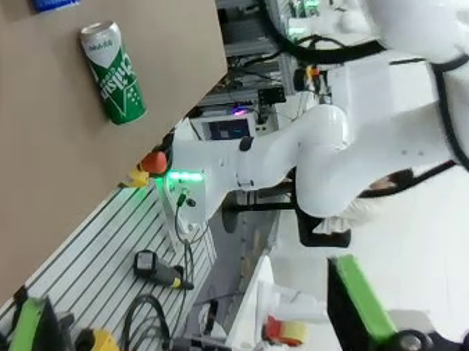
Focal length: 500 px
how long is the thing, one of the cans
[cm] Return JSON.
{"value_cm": 14.0}
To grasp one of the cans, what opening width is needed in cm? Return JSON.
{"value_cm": 5.0}
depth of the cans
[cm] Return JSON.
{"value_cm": 64.0}
